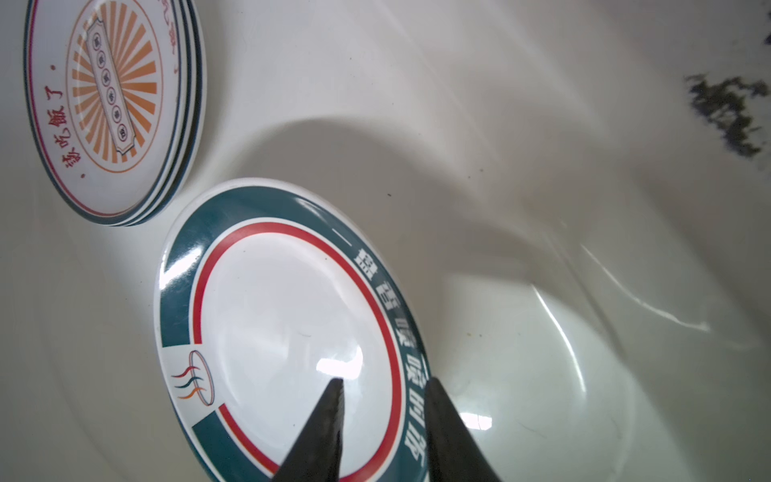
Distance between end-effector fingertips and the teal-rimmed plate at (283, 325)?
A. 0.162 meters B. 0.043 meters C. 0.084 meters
C. 0.084 meters
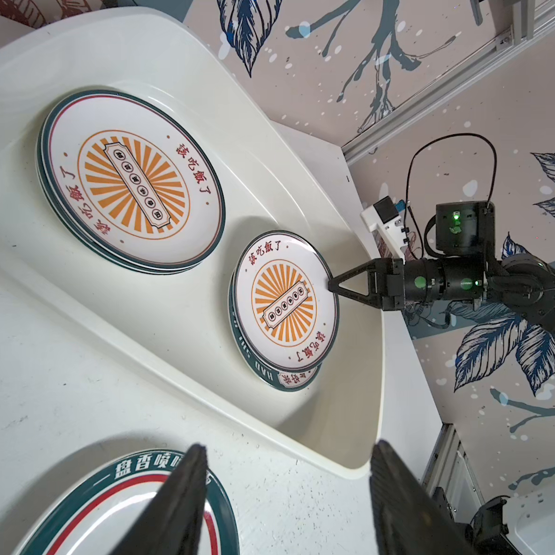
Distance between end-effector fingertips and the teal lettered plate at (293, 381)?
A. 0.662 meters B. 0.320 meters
B. 0.320 meters
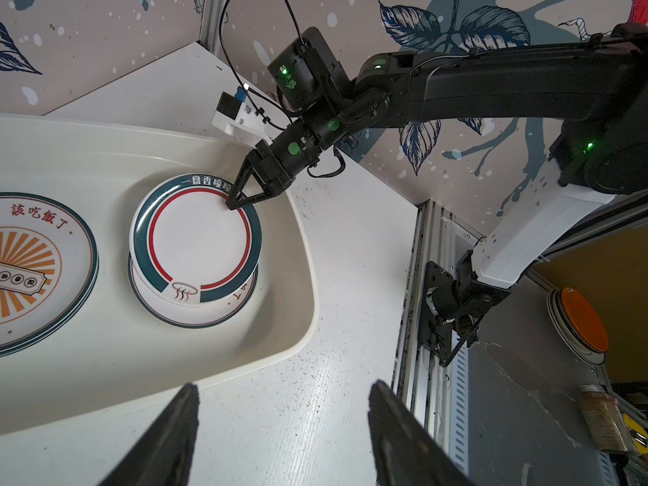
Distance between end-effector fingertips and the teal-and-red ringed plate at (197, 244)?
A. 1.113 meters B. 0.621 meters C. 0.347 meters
C. 0.347 meters
